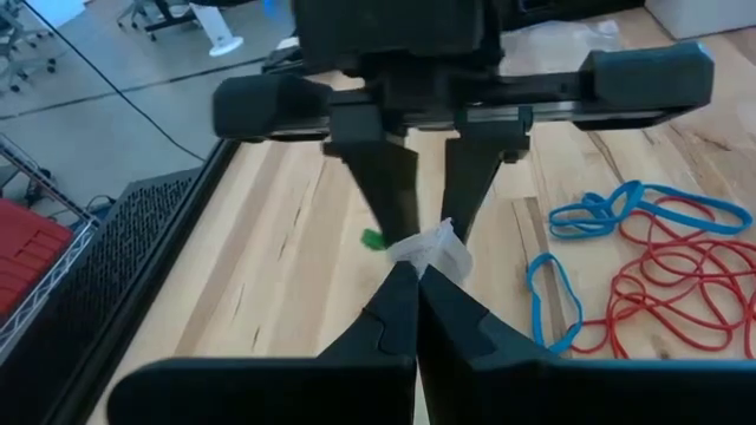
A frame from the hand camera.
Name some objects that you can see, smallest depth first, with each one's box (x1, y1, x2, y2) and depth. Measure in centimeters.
red string: [571, 196, 756, 359], 25.3 cm
blue strap: [549, 181, 754, 240], 29.9 cm
red toolbox: [0, 198, 72, 325], 100.9 cm

